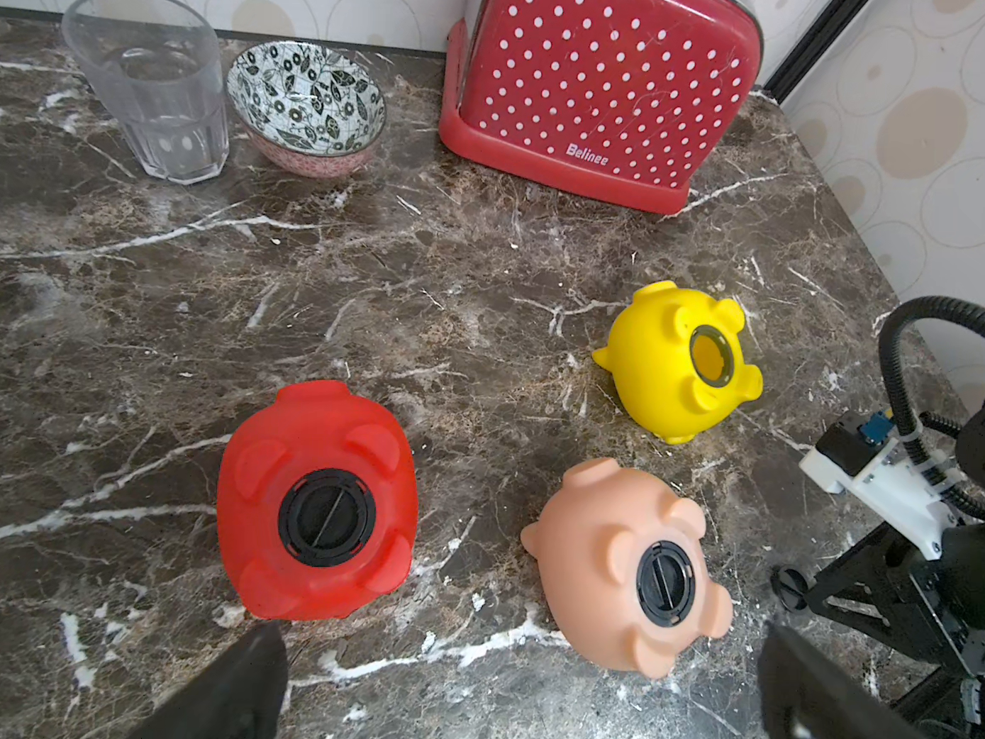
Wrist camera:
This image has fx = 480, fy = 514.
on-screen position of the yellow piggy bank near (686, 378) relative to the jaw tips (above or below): above
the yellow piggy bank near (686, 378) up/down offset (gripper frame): down by 6.5 cm
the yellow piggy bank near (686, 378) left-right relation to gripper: right
